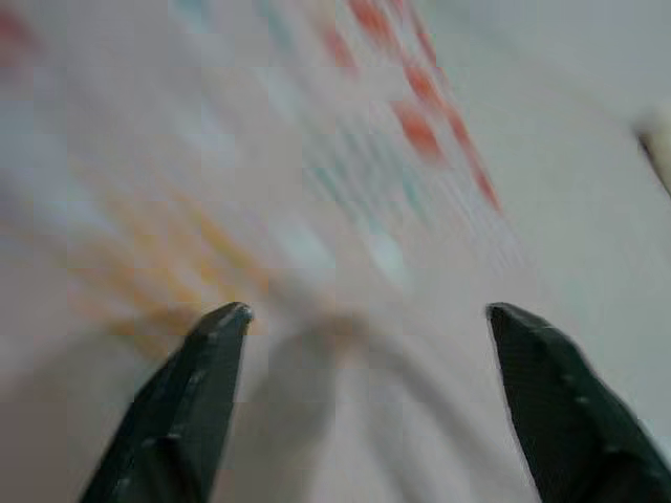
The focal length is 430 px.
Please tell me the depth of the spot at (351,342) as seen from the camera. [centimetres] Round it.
It's roughly 14 cm from the lens.
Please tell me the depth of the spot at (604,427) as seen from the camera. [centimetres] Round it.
It's roughly 7 cm from the lens.
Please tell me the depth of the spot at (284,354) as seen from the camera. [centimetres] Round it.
It's roughly 13 cm from the lens.
